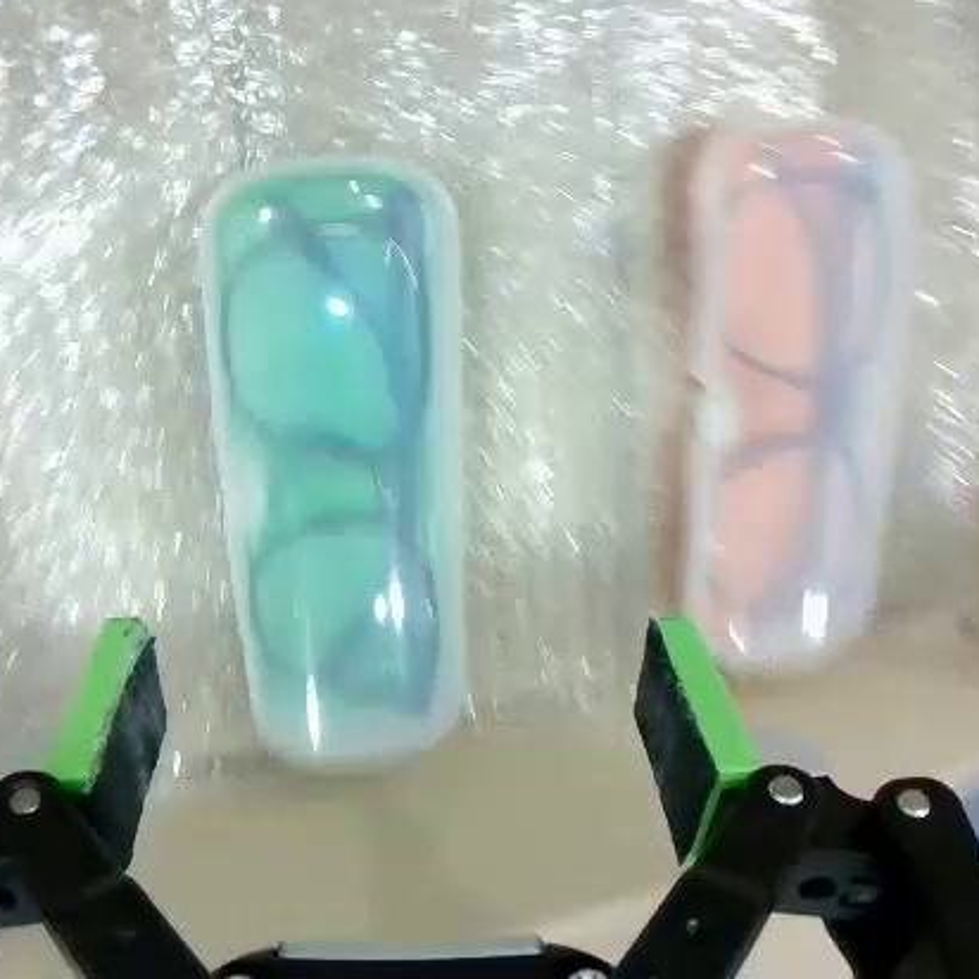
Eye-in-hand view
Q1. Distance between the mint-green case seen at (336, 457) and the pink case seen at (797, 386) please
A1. It's about 12.2 cm.

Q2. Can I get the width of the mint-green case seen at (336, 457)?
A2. Approximately 6.3 cm.

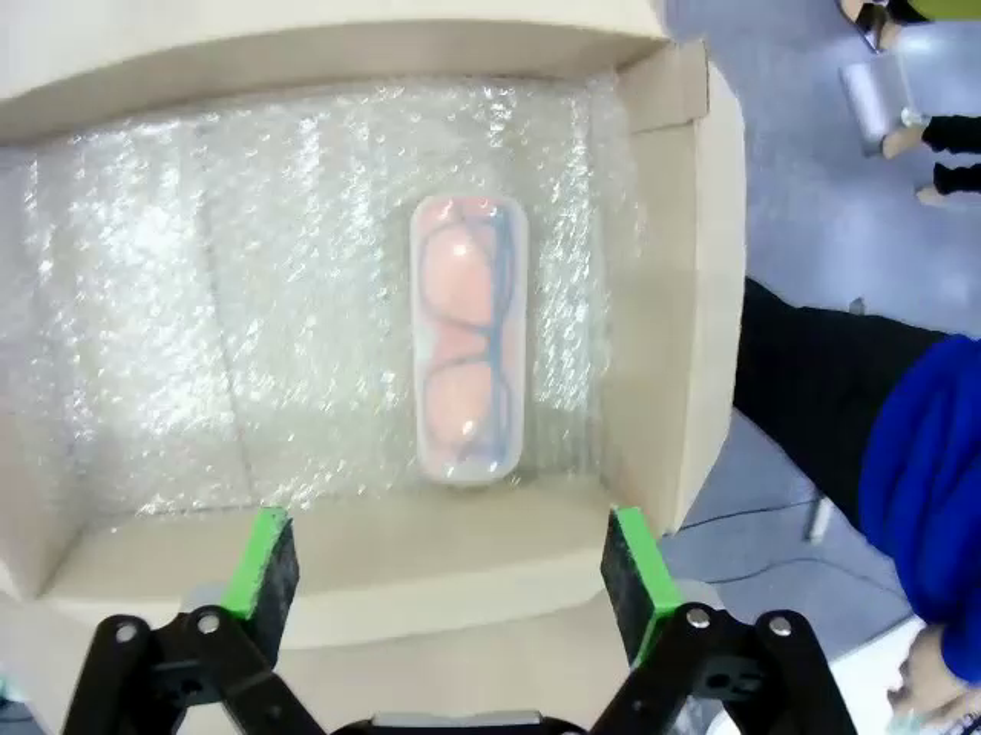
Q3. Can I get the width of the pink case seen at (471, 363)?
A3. Approximately 5.9 cm.

